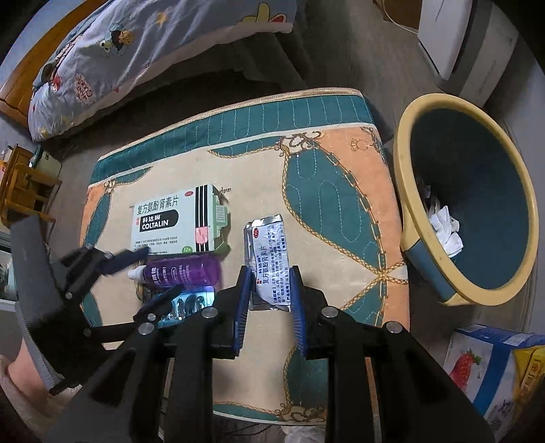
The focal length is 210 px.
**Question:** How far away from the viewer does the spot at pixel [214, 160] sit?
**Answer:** 244 mm

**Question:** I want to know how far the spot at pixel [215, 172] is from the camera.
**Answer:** 239 mm

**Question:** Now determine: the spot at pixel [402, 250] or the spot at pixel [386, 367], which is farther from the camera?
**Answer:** the spot at pixel [402, 250]

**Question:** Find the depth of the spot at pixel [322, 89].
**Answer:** 229 mm

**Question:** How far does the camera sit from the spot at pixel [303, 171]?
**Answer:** 211 mm

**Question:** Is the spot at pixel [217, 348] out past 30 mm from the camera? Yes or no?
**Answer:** yes

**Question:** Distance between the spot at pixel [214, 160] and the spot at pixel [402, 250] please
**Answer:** 228 mm

